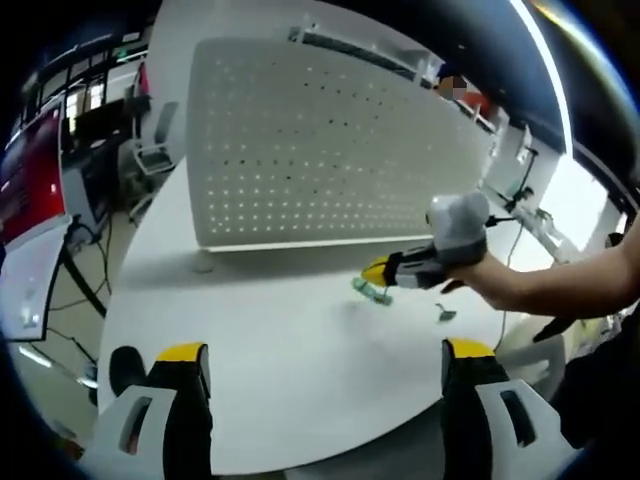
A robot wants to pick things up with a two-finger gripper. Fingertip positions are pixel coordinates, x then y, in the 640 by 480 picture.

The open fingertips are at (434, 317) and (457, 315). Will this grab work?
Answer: Yes

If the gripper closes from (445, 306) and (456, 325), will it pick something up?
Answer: Yes

